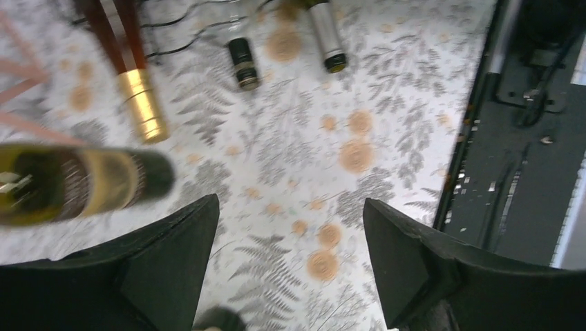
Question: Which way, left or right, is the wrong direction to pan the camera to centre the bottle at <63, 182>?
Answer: right

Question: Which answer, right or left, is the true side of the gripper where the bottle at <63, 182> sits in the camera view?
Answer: left

